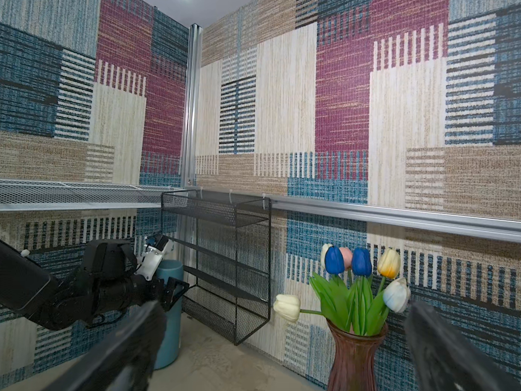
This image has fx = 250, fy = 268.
If the gripper's shell got scuffed by the white tulip at pixel (395, 295), which side, right or left in the camera's view, would the scuff most likely be on? Return JSON.
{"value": "right"}
With y pointing up, when moving the mouse from the vase to the blue tulip at pixel (360, 258), is the vertical offset positive or negative? Return JSON.
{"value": "positive"}
If the gripper and the vase were listed in the camera's left-to-right order, would the vase come last? Return JSON.
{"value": "yes"}
